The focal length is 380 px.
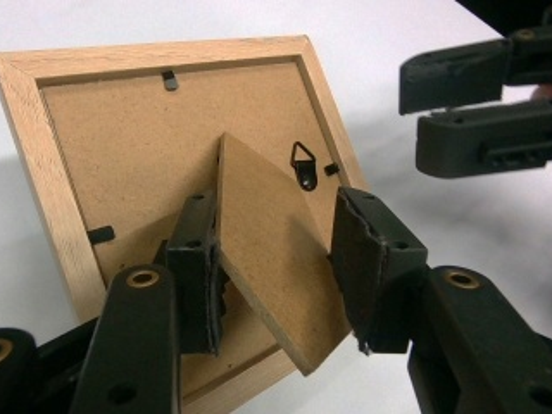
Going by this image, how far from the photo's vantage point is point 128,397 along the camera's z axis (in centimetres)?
4.7

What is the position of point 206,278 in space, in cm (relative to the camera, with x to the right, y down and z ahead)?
(-1.4, 1.4, 7.2)

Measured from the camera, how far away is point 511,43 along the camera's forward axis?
15.2cm

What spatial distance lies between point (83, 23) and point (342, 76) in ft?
0.595

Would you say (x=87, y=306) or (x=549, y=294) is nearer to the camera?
(x=87, y=306)

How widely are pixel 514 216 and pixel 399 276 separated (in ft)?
0.762

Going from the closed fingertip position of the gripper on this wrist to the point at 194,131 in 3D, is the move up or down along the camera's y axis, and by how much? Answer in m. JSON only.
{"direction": "up", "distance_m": 0.026}

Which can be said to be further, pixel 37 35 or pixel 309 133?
pixel 37 35

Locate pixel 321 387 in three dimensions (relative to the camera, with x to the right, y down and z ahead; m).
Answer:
(0.018, 0.074, 0.155)

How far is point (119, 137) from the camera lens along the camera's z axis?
0.103 m

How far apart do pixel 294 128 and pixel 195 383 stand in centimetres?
9.9

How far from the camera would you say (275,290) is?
3.16 inches

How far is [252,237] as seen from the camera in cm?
8.9

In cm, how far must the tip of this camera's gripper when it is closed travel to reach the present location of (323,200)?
4.1

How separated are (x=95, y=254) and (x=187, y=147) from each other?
0.140 ft

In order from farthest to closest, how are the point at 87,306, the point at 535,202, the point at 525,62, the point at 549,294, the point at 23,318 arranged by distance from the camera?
the point at 535,202 > the point at 549,294 > the point at 525,62 > the point at 23,318 > the point at 87,306

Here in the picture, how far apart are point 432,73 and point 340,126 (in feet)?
0.134

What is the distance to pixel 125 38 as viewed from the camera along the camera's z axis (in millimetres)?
231

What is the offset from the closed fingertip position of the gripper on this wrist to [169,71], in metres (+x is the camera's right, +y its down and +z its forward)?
(-0.034, -0.045, 0.005)

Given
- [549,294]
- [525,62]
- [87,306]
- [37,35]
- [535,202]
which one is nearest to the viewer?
[87,306]

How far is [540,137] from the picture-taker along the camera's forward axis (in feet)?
0.411

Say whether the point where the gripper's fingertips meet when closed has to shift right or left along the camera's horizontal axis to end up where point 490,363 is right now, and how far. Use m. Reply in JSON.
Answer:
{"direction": "right", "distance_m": 0.028}

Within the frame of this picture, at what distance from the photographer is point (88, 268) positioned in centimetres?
8.9

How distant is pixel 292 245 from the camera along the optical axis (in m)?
0.097

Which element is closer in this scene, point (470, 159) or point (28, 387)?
point (28, 387)

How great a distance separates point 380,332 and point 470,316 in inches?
0.72

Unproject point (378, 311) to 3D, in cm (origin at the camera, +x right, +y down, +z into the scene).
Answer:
(2.0, 2.0, 7.4)
